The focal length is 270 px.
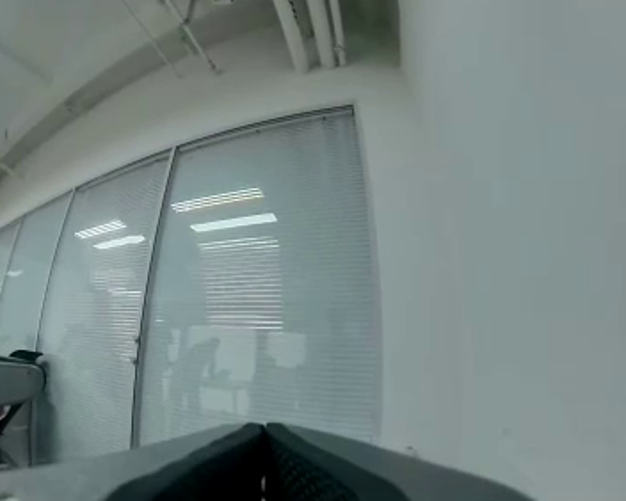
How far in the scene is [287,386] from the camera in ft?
2.92

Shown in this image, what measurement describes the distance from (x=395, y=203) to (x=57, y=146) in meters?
3.29

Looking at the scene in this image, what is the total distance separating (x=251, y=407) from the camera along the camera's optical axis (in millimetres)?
875

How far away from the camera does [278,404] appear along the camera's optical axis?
0.87 meters

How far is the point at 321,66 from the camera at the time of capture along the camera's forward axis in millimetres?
1519

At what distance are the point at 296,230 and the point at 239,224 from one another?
10.77 inches

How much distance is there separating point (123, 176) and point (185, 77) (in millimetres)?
953

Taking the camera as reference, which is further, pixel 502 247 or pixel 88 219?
pixel 88 219

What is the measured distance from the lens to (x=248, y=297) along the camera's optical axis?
3.459ft

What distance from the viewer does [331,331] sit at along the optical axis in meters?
0.95

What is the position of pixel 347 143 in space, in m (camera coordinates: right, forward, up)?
(0.169, 1.271, 0.507)

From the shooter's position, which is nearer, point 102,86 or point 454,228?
point 454,228

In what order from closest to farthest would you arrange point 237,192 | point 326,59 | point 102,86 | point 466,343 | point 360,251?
point 466,343 → point 360,251 → point 237,192 → point 326,59 → point 102,86

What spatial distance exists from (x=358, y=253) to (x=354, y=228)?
0.11m

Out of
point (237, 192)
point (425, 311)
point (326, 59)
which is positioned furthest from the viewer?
point (326, 59)

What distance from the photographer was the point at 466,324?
2.545 feet

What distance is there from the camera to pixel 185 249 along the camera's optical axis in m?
1.21

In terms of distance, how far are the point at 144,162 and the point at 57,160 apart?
4.881 ft

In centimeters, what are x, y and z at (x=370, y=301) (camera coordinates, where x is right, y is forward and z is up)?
(21.1, 96.6, -17.9)

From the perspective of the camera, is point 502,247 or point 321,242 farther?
point 321,242

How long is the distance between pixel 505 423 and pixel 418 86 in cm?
128.4

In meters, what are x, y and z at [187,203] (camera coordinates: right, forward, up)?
(-0.646, 1.320, 0.263)

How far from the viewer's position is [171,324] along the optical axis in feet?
3.50
